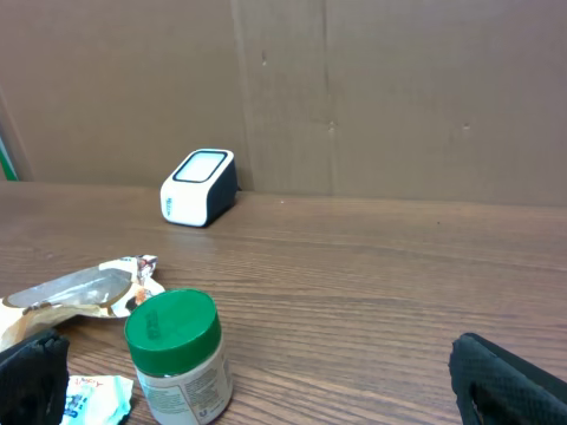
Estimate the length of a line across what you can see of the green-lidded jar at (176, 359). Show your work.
Actual size ≈ 6.0 cm
Edge pixels: (136, 368), (223, 349)
Size in pixels = √((223 - 136)² + (368 - 349)²) = 89 px
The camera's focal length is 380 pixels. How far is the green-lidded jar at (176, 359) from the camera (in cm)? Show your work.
Distance = focal length · actual size / size in pixels = 380 · 6.0 / 89 = 25.6 cm
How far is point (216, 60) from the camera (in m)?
0.631
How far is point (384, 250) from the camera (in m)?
0.478
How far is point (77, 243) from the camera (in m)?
0.588
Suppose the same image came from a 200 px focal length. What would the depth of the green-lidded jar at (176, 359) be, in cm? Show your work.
Distance = focal length · actual size / size in pixels = 200 · 6.0 / 89 = 13.5 cm
